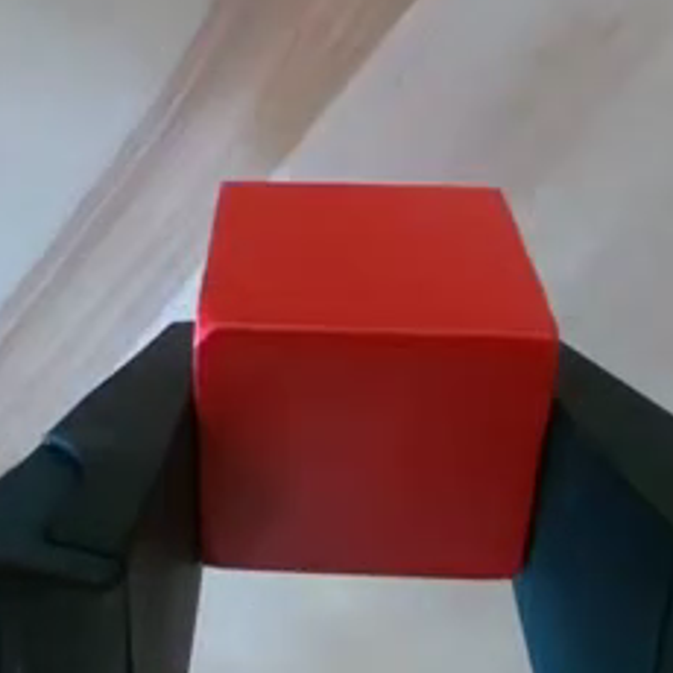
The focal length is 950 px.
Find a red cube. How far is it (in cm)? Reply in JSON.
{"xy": [376, 370], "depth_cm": 8.1}
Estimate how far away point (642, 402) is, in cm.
8.3
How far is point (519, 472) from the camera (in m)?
0.086
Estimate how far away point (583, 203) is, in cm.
12.9
